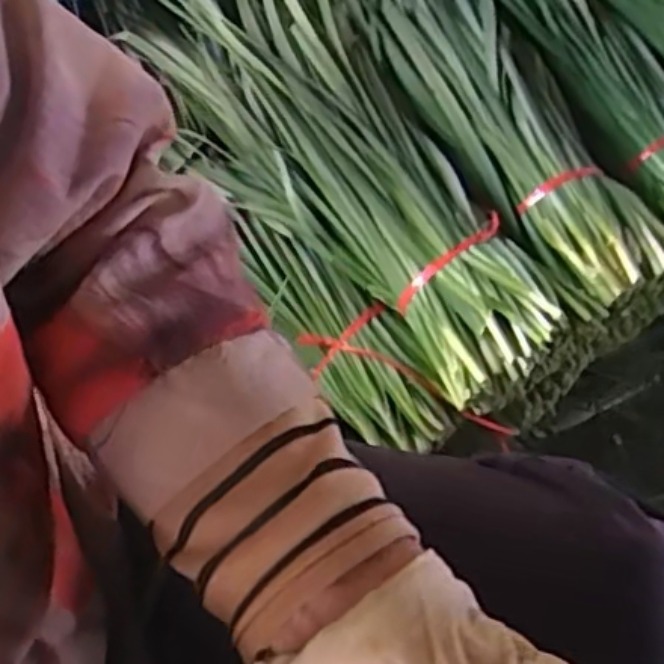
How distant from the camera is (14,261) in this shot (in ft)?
0.855

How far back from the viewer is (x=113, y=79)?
1.023ft

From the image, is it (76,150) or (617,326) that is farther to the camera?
(617,326)

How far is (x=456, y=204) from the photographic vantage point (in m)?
0.558

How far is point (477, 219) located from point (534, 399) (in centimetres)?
13.3

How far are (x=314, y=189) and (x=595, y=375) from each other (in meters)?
0.298

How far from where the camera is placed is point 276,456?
250mm

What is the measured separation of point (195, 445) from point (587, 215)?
380mm

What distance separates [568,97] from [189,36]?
289 millimetres

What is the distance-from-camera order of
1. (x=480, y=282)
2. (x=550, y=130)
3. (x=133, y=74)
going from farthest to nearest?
1. (x=550, y=130)
2. (x=480, y=282)
3. (x=133, y=74)

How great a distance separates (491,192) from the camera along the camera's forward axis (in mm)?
576

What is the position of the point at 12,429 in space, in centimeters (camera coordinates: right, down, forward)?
(-10.0, 3.0, 26.2)

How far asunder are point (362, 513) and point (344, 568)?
0.053 feet

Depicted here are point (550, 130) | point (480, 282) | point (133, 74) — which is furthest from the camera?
point (550, 130)

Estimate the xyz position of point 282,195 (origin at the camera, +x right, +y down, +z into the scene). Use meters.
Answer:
(-0.034, -0.094, 0.588)

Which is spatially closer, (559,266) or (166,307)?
(166,307)

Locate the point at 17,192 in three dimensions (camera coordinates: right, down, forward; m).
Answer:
(-0.093, -0.041, 0.251)

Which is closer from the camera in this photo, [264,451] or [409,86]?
[264,451]

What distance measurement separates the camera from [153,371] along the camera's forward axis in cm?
26.5

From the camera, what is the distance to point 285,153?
0.595 meters

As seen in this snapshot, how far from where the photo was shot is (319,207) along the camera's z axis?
1.890ft

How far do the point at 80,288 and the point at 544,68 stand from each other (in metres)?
0.492

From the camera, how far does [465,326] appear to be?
0.524 meters
